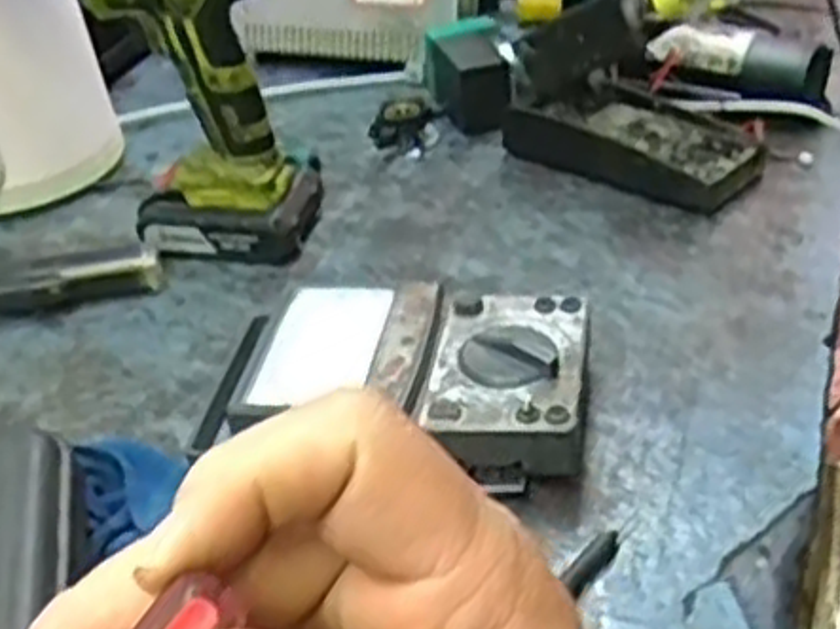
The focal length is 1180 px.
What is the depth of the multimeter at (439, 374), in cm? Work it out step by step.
Opposite edges: (240, 374), (588, 405)
Physical size ≈ 17.6 cm
Apparent size = √((588 - 240)² + (405 - 374)²) = 349 px
Depth = focal length × physical size / apparent size = 1180 × 17.6 / 349 = 59.5 cm
